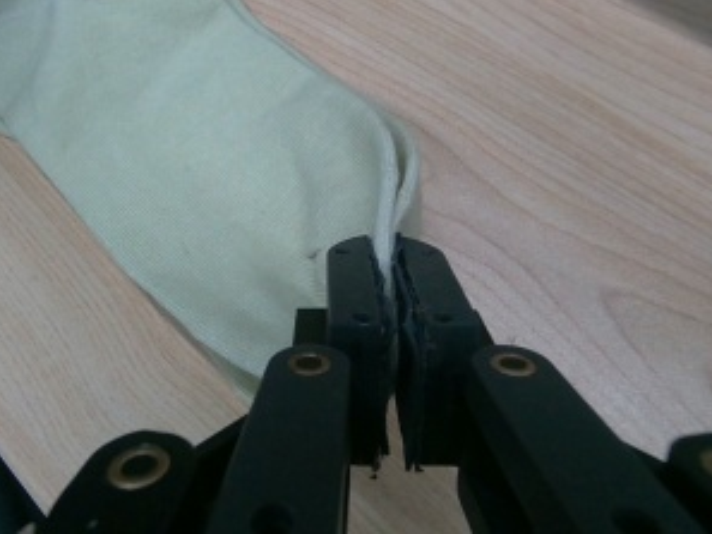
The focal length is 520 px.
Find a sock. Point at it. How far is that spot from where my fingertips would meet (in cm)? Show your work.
Where the fingertips would meet: pixel (378, 276), depth ≈ 11.2 cm
Sock: pixel (219, 159), depth ≈ 14.1 cm
Ahead = object depth − fingertip depth = 14.1 − 11.2 = 2.9 cm
Right of the fingertips ≈ -4.1 cm
Down from the fingertips ≈ -3.0 cm
Straight-line distance = √(ahead² + right² + down²) = √(2.9² + (-4.1)² + (-3.0)²) = 5.8 cm
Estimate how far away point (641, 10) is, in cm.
15.1
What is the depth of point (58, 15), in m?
0.167
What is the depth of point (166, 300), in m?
0.135
